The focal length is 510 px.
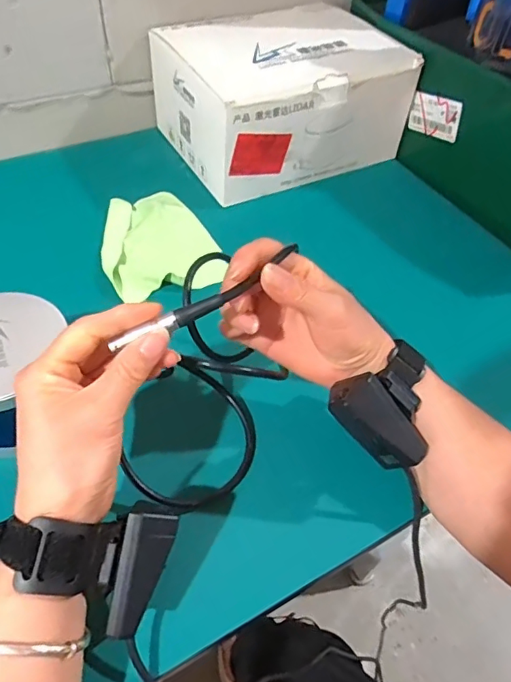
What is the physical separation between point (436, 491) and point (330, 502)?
0.075 metres

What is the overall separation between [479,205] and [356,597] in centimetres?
77.9

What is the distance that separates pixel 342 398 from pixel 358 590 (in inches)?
33.37

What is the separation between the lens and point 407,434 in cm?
33.1

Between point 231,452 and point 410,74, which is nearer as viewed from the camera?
point 231,452

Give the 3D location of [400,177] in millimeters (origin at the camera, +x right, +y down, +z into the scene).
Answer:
(192, -215, 672)

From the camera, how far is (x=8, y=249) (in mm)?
551

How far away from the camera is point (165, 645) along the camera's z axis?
1.037 feet

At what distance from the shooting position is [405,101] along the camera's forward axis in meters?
0.635

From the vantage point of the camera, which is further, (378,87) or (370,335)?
(378,87)

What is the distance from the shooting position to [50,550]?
0.256 m

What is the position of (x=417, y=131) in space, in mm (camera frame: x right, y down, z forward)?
(207, -269, 654)

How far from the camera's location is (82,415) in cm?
27.5

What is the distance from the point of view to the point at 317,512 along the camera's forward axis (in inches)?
14.63

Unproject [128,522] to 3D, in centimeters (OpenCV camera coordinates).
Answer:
(-7.2, 10.3, 28.9)

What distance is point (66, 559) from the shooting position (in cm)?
26.0

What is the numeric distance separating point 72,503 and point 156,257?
31.0 centimetres

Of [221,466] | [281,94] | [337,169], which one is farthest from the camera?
[337,169]

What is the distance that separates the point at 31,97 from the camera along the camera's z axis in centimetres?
60.7

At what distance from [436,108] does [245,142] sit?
0.818 feet

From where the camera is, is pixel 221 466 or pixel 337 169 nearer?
pixel 221 466

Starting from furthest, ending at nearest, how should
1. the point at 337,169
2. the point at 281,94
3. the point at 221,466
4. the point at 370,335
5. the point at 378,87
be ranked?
the point at 337,169
the point at 378,87
the point at 281,94
the point at 221,466
the point at 370,335

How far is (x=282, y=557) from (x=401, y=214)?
0.423 metres
